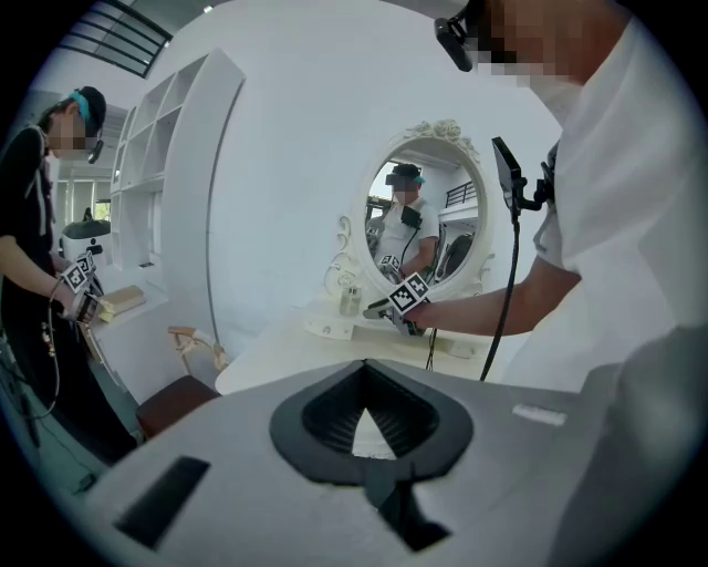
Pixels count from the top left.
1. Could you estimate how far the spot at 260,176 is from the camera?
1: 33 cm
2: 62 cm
2
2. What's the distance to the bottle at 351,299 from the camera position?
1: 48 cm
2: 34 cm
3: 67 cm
3
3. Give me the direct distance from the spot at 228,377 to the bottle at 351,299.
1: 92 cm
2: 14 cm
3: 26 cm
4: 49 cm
4
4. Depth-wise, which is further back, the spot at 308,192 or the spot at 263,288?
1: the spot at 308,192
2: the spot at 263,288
2
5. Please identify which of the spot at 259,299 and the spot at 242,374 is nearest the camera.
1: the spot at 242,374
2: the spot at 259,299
1
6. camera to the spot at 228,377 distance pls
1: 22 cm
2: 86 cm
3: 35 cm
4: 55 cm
3
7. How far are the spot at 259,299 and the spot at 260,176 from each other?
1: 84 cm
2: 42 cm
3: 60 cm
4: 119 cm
3
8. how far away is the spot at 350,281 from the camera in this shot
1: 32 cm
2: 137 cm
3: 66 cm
3
